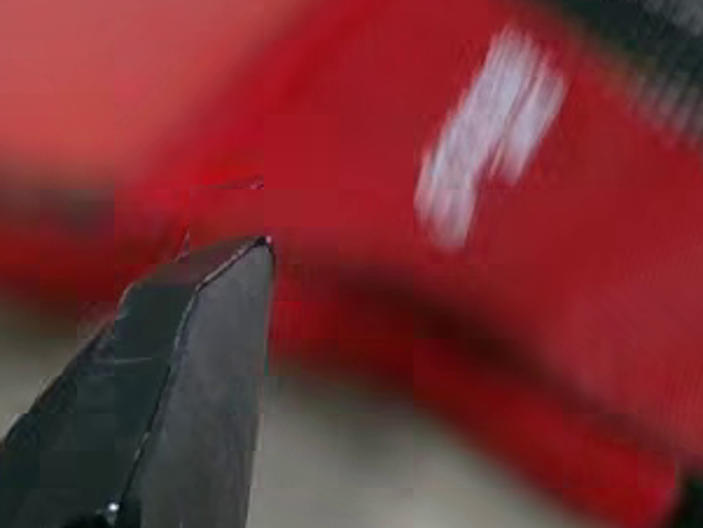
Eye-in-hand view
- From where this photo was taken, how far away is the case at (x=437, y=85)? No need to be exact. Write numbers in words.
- seventeen centimetres
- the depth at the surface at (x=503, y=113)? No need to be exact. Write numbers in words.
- seventeen centimetres
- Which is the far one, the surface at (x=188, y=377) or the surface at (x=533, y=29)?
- the surface at (x=533, y=29)
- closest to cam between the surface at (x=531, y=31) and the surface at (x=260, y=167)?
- the surface at (x=260, y=167)
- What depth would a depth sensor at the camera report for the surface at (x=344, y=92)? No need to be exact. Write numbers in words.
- sixteen centimetres
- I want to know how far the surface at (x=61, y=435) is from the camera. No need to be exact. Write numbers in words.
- seven centimetres
